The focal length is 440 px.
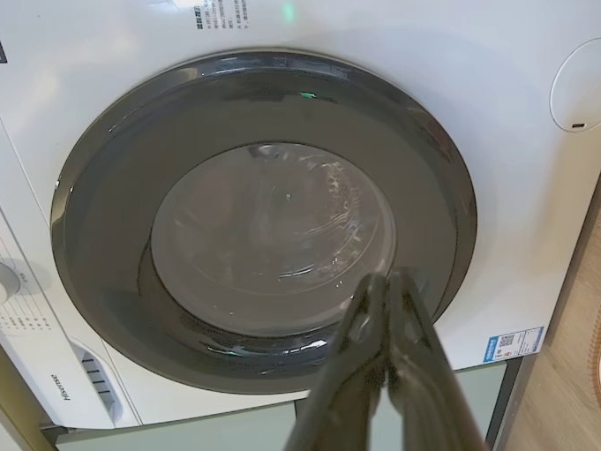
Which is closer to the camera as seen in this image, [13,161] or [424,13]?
[424,13]

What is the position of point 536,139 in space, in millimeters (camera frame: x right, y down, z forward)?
(298, -111, 513)

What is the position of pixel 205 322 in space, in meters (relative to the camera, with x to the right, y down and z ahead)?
(-0.129, 0.132, 0.633)

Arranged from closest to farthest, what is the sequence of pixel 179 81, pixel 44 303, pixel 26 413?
pixel 179 81
pixel 44 303
pixel 26 413

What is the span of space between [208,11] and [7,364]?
55.5cm

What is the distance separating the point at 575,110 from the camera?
1.626ft

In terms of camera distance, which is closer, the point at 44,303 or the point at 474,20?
the point at 474,20

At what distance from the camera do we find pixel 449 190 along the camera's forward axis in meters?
0.50

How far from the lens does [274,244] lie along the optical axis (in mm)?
595

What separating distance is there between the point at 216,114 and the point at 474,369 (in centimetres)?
63.7

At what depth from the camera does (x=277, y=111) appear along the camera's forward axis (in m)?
0.45

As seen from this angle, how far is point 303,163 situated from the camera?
52.5 centimetres

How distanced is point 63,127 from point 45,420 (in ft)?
1.61

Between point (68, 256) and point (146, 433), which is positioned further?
point (146, 433)

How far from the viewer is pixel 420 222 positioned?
537mm

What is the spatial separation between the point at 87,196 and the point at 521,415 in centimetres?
92.8

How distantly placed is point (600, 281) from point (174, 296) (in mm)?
622

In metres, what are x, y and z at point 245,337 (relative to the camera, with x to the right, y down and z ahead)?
(-0.077, 0.159, 0.649)

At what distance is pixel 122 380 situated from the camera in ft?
2.21

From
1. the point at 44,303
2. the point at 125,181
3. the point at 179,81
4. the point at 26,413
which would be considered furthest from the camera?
the point at 26,413

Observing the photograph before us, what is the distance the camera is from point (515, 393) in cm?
89.9

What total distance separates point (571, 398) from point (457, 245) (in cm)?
42.9

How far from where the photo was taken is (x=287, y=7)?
429 mm
